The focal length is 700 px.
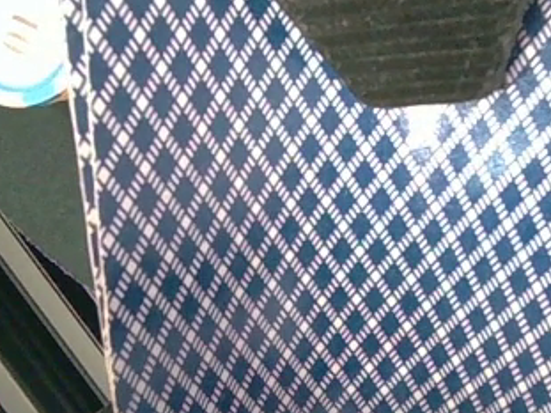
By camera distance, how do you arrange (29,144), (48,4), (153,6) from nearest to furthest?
(153,6) < (48,4) < (29,144)

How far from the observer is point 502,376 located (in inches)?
2.89

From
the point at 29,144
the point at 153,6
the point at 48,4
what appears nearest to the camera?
the point at 153,6

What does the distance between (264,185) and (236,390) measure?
0.023 m

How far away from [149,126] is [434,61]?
1.08 inches

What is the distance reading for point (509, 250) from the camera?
0.226ft

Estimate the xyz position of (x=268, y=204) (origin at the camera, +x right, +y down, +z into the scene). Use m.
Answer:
(-0.001, 0.000, 0.070)

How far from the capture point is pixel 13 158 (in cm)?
21.5

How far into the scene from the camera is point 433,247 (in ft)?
0.230

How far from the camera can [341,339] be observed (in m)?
0.074

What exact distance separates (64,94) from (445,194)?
0.500 ft

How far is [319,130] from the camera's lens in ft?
0.224

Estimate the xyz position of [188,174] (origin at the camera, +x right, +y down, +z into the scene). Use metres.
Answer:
(-0.008, -0.003, 0.068)

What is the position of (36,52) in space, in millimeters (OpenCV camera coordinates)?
(-65, -42, 193)

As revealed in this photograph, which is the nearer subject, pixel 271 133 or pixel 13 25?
pixel 271 133

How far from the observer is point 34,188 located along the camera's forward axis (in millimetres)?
215

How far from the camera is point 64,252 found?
21.4cm

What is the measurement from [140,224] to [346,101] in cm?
2.3

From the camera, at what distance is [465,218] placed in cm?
6.9

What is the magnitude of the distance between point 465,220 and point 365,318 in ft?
0.048

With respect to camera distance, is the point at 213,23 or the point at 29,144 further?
the point at 29,144

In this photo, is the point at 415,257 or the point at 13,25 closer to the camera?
the point at 415,257
